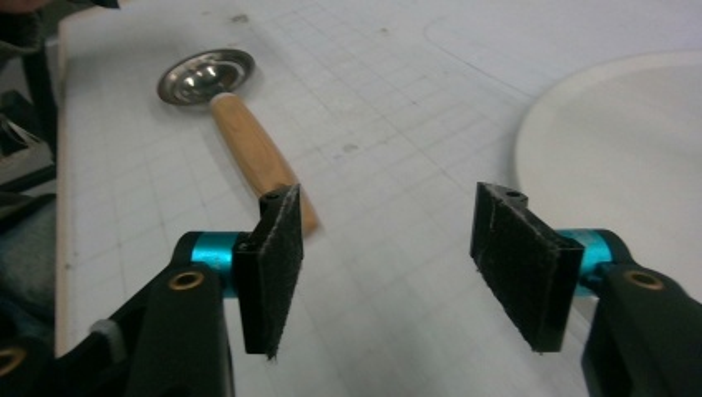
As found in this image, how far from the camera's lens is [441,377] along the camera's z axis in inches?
5.07

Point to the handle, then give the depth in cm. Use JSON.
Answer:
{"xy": [249, 141], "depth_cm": 20.3}

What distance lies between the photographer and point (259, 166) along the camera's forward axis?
0.190 metres

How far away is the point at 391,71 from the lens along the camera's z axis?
10.25 inches

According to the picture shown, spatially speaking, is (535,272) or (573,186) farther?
(573,186)

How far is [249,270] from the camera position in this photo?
0.069 meters

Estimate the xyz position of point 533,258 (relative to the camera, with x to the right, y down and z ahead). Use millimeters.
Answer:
(38, 13, 75)

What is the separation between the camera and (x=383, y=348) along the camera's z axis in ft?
0.454

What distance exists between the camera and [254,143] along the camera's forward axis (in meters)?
0.202

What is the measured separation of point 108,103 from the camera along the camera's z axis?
0.948ft

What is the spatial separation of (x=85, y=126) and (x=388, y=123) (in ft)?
0.755

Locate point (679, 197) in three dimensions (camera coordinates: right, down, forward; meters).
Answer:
(0.137, 0.000, 0.149)

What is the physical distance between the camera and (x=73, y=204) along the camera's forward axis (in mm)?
217

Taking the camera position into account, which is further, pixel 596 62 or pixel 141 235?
pixel 596 62

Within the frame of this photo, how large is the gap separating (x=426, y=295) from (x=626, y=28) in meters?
0.255

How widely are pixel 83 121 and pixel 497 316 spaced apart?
315 mm

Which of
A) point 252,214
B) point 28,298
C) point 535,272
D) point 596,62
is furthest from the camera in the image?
point 28,298
